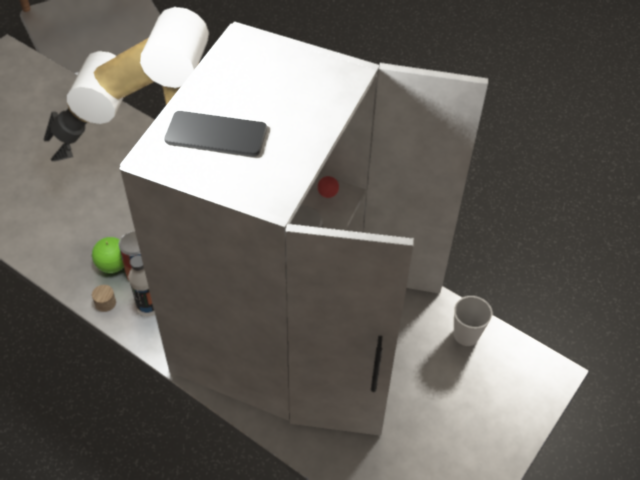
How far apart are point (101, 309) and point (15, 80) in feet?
2.706

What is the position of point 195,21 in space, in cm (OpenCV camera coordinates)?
(-23.1, -40.6, 161.7)

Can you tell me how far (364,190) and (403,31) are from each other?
7.111 ft

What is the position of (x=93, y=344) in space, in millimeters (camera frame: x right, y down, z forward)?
(-715, 330, 2750)

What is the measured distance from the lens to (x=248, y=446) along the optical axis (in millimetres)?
2549

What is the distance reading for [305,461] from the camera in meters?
1.714

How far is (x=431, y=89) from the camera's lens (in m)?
1.502

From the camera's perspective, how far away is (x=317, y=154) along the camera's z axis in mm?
1361

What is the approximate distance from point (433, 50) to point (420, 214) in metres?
2.047

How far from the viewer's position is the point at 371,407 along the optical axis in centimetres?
165.9

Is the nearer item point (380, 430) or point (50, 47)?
point (380, 430)

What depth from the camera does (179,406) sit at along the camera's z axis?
262.4 cm

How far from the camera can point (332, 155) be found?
1693 millimetres

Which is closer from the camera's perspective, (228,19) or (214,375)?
(214,375)

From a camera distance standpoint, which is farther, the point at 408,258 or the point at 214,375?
the point at 214,375

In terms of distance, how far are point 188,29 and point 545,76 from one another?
2303mm

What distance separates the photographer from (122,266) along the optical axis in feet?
6.429
